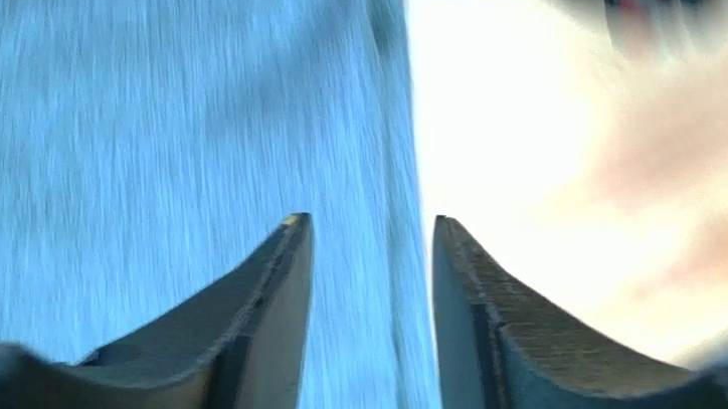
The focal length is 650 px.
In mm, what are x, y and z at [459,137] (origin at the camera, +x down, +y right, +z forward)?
(-26, 36, 246)

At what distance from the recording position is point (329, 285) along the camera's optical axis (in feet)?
0.858

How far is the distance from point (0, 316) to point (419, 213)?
0.156 metres

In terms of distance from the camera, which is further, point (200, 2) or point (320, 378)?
point (320, 378)

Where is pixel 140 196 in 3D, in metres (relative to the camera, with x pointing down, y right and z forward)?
(-0.003, -0.077, 0.227)

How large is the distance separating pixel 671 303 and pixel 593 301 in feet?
0.143

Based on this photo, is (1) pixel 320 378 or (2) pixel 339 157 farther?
(1) pixel 320 378

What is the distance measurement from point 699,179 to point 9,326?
0.926 ft

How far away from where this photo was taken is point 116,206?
0.745 ft

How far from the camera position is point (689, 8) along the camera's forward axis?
0.115 metres

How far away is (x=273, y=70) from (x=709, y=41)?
17.3cm

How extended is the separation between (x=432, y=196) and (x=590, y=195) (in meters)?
0.070

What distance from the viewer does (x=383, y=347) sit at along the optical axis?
0.279 m

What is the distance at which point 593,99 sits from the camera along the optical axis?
0.252 m

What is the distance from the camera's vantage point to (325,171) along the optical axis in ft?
0.784

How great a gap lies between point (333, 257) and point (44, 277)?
103mm

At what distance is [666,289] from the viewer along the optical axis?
0.307m

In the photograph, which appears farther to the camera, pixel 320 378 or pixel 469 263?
pixel 320 378

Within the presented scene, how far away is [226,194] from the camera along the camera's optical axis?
0.234 meters

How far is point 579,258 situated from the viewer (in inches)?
11.26

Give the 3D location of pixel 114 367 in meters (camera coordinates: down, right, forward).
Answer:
(0.016, -0.025, 0.068)

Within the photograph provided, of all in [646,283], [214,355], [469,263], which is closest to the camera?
[214,355]

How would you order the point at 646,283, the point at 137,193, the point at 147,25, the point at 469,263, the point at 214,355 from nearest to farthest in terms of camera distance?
the point at 214,355
the point at 469,263
the point at 147,25
the point at 137,193
the point at 646,283
